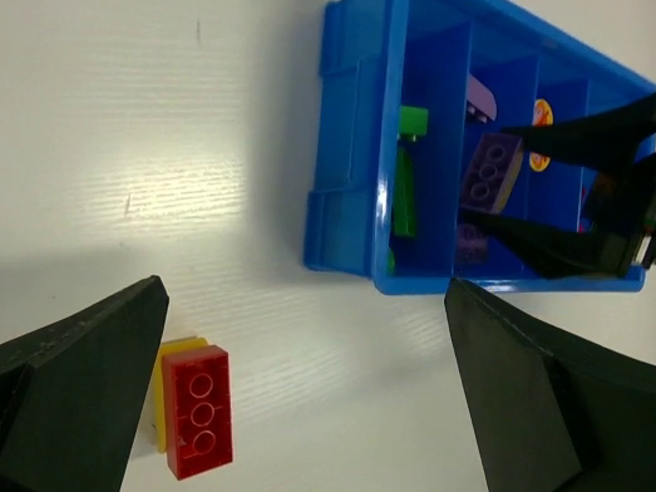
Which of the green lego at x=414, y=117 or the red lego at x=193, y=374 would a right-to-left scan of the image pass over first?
the green lego
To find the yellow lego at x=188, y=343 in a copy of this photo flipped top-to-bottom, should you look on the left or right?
left
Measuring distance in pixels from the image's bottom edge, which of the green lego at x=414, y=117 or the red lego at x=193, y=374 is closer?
the red lego
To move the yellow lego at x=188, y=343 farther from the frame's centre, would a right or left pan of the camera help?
right
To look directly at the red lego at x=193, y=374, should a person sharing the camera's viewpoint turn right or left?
left
